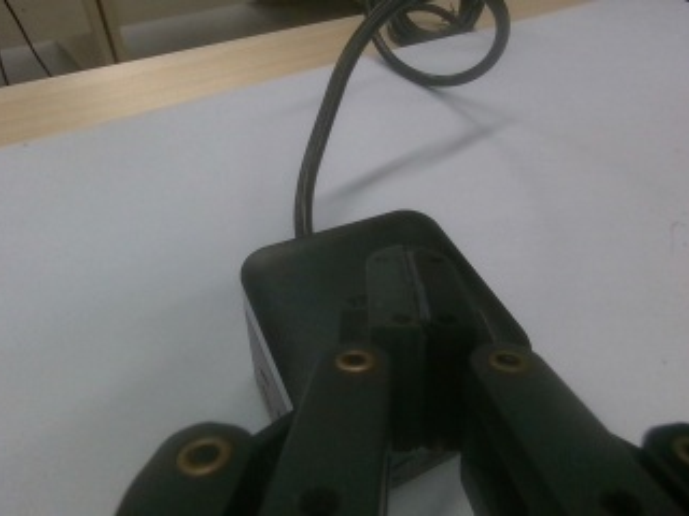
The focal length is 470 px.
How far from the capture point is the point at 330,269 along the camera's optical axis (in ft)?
0.407

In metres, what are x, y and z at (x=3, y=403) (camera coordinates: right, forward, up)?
(-0.110, 0.153, -0.047)

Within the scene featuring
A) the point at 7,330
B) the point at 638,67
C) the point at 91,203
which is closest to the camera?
the point at 7,330

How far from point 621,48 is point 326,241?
1.227 feet

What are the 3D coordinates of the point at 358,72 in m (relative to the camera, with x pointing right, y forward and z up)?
(0.009, 0.310, 0.124)

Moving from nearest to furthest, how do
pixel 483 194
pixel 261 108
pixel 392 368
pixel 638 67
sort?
pixel 392 368
pixel 483 194
pixel 261 108
pixel 638 67

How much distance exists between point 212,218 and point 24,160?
101 millimetres

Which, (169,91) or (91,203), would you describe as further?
(169,91)

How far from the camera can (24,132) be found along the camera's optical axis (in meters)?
0.276

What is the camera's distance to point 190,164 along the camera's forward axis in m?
0.236

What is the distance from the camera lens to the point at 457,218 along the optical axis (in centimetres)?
22.5

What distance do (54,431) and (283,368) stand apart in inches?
4.13

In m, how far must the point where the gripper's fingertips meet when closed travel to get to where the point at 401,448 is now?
0.041

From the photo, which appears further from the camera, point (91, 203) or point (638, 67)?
point (638, 67)

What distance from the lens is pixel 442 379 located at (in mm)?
79

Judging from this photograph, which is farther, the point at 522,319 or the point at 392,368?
the point at 522,319

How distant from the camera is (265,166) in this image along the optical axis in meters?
0.239

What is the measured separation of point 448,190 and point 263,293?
0.147 m

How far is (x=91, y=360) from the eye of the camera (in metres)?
0.165

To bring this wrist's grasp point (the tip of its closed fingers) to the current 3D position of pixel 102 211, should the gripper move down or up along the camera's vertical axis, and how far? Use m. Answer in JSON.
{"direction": "up", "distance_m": 0.028}

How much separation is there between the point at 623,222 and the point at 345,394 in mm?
224

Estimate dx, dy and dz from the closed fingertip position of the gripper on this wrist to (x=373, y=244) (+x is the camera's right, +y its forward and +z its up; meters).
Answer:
(-0.005, 0.018, 0.012)

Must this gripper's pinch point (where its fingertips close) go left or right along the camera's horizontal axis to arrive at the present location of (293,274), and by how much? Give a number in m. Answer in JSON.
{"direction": "left", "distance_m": 0.026}

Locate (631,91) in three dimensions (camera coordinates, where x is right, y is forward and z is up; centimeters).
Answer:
(20.7, 32.7, 12.0)

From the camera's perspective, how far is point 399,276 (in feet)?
0.308

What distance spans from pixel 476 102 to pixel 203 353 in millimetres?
230

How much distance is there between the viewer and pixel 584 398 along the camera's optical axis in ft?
0.550
